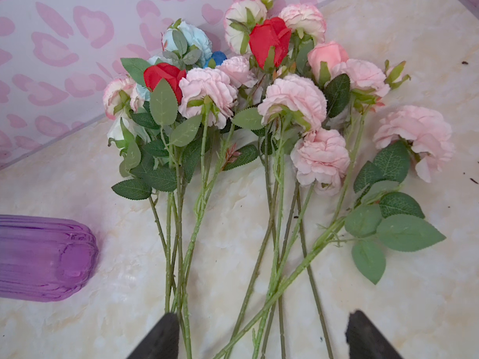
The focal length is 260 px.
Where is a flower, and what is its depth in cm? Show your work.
Position in the image: (321, 161)
Endpoints: (293, 149), (347, 168)
Size in the image = √((347 − 293)² + (168 − 149)²) = 57 px
Physical size ≈ 6.2 cm
Distance from the camera = focal length × physical size / size in the image = 260 × 6.2 / 57 = 28.3 cm
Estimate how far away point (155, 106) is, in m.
0.34
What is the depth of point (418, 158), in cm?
27.2
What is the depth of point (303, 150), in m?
0.29
